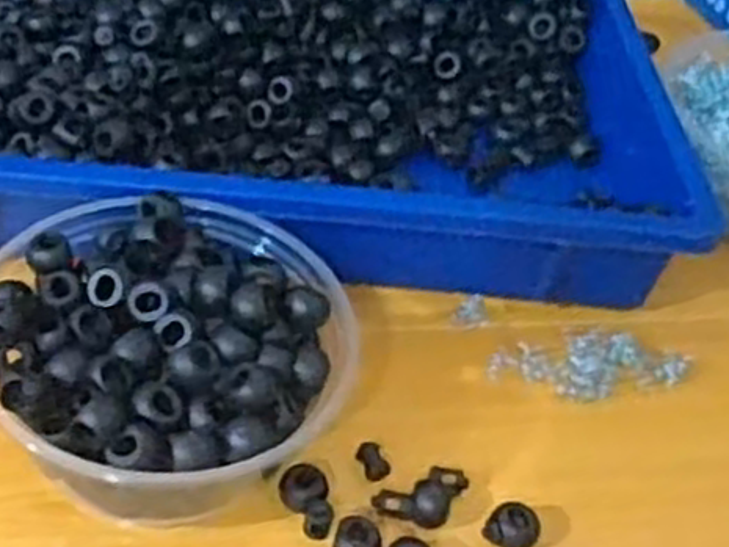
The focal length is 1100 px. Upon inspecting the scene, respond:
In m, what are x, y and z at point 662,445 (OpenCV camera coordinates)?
(0.117, 0.069, 0.455)

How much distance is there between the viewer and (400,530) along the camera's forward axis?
40.4cm

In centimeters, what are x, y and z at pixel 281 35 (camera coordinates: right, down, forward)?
(-4.4, -12.5, 57.6)

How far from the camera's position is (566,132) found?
59.3cm

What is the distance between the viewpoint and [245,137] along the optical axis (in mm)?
527

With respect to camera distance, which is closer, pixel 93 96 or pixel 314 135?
pixel 93 96

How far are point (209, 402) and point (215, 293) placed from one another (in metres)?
0.05

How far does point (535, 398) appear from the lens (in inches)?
18.16

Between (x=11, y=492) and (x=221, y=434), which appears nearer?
(x=221, y=434)

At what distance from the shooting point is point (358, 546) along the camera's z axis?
387 millimetres

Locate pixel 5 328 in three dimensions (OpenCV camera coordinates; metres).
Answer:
(-0.119, 0.018, 0.352)

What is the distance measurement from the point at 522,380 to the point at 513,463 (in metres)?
0.04

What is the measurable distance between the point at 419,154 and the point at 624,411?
16.8 centimetres

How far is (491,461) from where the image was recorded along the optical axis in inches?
17.07

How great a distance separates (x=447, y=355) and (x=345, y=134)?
5.59 inches

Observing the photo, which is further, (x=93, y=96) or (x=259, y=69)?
(x=259, y=69)

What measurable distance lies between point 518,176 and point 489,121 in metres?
0.04

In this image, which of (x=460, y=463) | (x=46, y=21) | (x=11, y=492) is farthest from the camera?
(x=46, y=21)

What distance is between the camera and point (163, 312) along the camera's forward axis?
37.6cm

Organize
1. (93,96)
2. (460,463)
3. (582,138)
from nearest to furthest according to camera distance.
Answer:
(460,463)
(93,96)
(582,138)

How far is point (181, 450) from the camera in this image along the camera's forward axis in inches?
13.31

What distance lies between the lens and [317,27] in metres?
0.59

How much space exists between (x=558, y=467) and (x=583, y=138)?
21.5 cm
